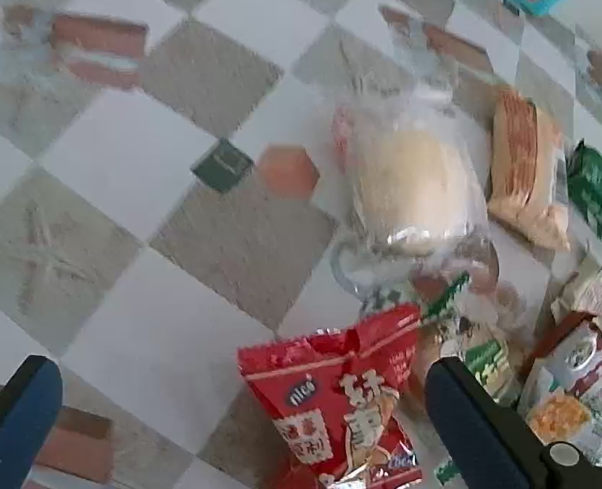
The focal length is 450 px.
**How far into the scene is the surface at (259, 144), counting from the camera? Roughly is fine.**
around 21 centimetres

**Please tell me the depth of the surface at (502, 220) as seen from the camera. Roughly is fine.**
around 25 centimetres

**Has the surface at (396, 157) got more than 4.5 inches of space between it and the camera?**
yes

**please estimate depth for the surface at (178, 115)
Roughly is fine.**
around 21 centimetres

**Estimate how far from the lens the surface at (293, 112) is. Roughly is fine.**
around 23 centimetres

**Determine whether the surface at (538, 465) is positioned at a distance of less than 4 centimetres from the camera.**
no

